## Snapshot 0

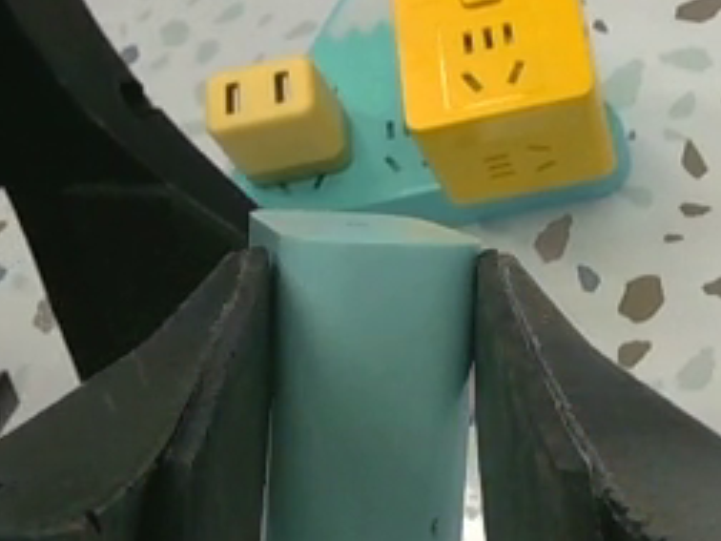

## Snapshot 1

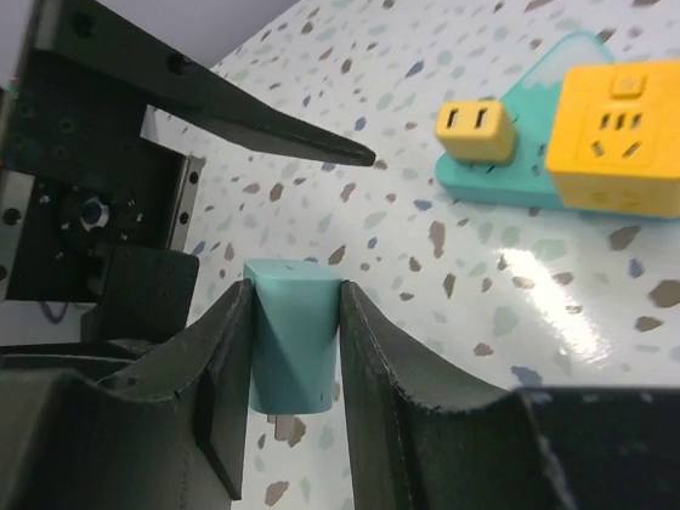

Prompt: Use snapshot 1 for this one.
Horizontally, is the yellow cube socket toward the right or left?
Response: right

